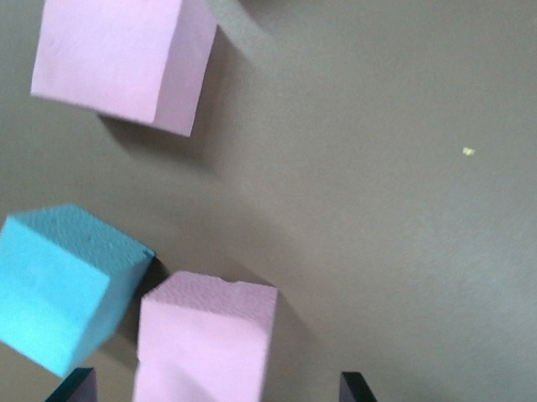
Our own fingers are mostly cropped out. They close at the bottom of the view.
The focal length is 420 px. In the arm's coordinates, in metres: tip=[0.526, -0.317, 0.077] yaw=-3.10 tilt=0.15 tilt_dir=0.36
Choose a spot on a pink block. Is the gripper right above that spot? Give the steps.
Pink block: pixel (126, 41)
Going straight down, the gripper lands at: (229, 366)
Offset right in the picture ≈ -0.040 m
Offset up in the picture ≈ 0.143 m
Picture right, in the arm's axes = (cos(yaw), sin(yaw)) = (cos(-3.10), sin(-3.10)) = (-0.999, -0.042)
Picture up, in the arm's axes = (-sin(yaw), cos(yaw)) = (0.042, -0.999)
Move = offset right · picture right + offset up · picture up = -0.040 · (-0.999, -0.042) + 0.143 · (0.042, -0.999) = (0.046, -0.141) m
New position = tip + move = (0.526, -0.317) + (0.046, -0.141) = (0.572, -0.458) m
Distance to move = √(0.046² + (-0.141)²) = 0.148 m
Lined up (within 0.02 m)? 0.148 ≥ 0.02, so no
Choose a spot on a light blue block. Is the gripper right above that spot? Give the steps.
Light blue block: pixel (62, 275)
Going straight down, the gripper lands at: (229, 366)
Offset right in the picture ≈ -0.079 m
Offset up in the picture ≈ 0.041 m
Picture right, in the arm's axes = (cos(yaw), sin(yaw)) = (cos(-3.10), sin(-3.10)) = (-0.999, -0.042)
Picture up, in the arm's axes = (-sin(yaw), cos(yaw)) = (0.042, -0.999)
Move = offset right · picture right + offset up · picture up = -0.079 · (-0.999, -0.042) + 0.041 · (0.042, -0.999) = (0.081, -0.038) m
New position = tip + move = (0.526, -0.317) + (0.081, -0.038) = (0.607, -0.355) m
Distance to move = √(0.081² + (-0.038)²) = 0.089 m
Lined up (within 0.02 m)? 0.089 ≥ 0.02, so no
